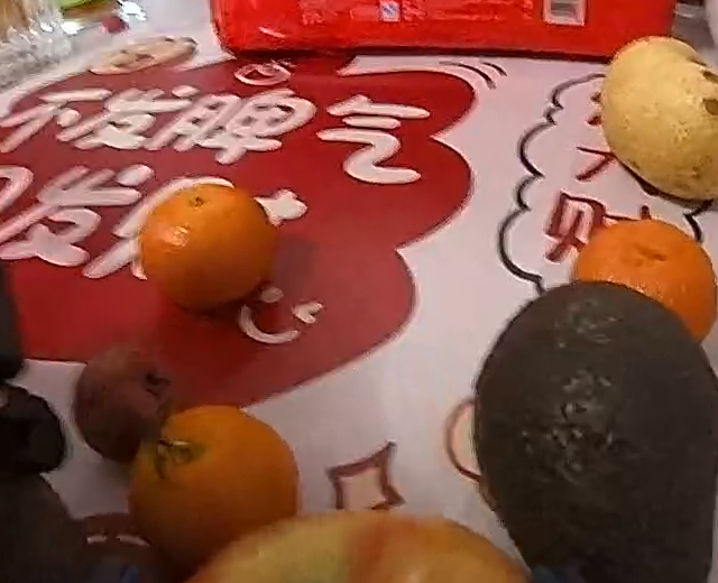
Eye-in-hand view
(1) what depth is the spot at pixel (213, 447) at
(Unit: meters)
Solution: 0.140 meters.
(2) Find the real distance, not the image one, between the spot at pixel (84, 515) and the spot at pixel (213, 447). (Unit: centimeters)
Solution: Close to 5.6 centimeters.
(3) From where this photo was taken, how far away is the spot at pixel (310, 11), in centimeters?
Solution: Maybe 38.5 centimeters.
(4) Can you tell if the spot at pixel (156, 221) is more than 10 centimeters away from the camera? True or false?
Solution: true
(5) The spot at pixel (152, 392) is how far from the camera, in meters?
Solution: The depth is 0.168 meters.
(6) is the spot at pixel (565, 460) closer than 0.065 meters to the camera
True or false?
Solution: false
